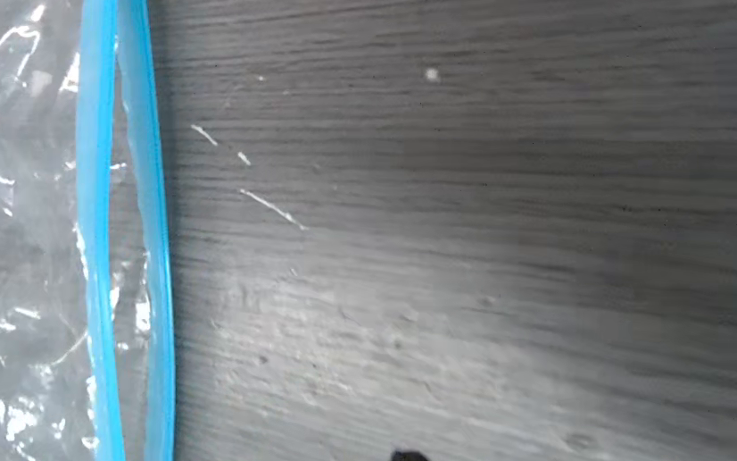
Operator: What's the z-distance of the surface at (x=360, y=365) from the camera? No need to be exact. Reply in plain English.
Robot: The camera sees the surface at (x=360, y=365) at a depth of 6 in.
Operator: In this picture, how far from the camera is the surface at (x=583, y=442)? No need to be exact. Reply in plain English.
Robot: The range from the camera to the surface at (x=583, y=442) is 6 in.
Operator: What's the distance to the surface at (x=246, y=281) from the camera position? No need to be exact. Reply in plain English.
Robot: In camera coordinates, the surface at (x=246, y=281) has a depth of 6 in.
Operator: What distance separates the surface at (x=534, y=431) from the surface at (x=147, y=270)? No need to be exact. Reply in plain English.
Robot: The Euclidean distance from the surface at (x=534, y=431) to the surface at (x=147, y=270) measures 4 in.
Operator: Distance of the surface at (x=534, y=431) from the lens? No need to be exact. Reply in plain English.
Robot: Looking through the camera, the surface at (x=534, y=431) is about 6 in away.
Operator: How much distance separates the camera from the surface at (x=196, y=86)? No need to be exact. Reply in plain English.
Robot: The depth of the surface at (x=196, y=86) is 6 in.
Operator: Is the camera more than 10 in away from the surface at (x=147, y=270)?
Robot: No.
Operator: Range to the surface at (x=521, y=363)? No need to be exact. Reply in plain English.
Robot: The surface at (x=521, y=363) lies at roughly 6 in from the camera.
